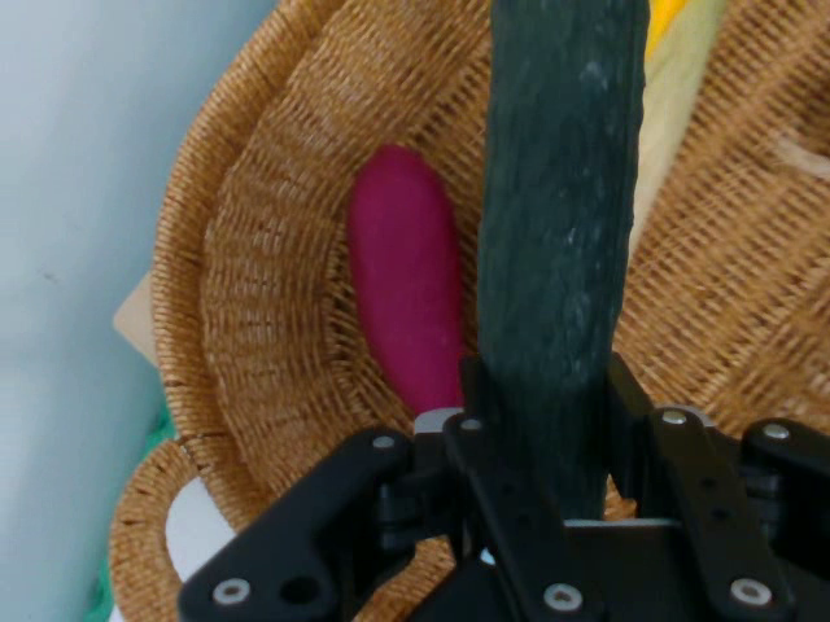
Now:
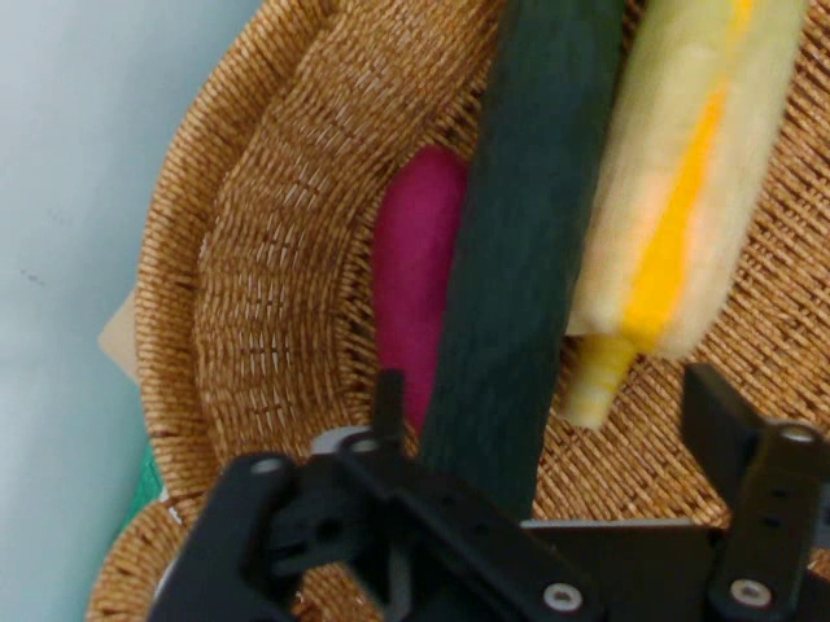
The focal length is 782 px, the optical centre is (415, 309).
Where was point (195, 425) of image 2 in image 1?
[201, 379]
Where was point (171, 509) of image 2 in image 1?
[182, 446]
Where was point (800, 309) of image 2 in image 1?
[714, 281]
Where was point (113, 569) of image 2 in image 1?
[133, 490]
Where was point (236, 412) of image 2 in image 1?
[236, 373]
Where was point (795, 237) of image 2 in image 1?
[709, 222]
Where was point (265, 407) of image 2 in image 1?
[260, 372]
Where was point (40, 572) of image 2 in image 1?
[49, 554]
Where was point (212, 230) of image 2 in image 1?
[215, 216]
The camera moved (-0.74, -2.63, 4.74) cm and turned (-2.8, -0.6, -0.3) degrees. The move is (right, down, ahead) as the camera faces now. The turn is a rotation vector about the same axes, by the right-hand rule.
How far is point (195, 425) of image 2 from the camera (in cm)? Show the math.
In image 1: (201, 379)
Lens distortion: small
With the camera's turn undone = (201, 379) rotated by (2.8, 0.6, 0.3) degrees = (210, 339)
Shift in y = 339 - 425 = -86 px
Pixels from centre = 339 - 309 = 30 px
Depth = (focal length * move down - pixels from centre * move ahead) / shift = (782 * (-2.63) - 30 * 4.74) / (-86) = (-2056.66 - 142.2) / (-86) = -2198.86 / (-86) = 25.6 cm
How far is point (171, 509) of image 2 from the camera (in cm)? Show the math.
In image 1: (182, 446)
Lens distortion: small
With the camera's turn undone = (182, 446) rotated by (2.8, 0.6, 0.3) degrees = (192, 405)
Shift in y = 405 - 509 = -104 px
Pixels from centre = 405 - 309 = 96 px
Depth = (focal length * move down - pixels from centre * move ahead) / shift = (782 * (-2.63) - 96 * 4.74) / (-104) = (-2056.66 - 455.04) / (-104) = -2511.7 / (-104) = 24.2 cm
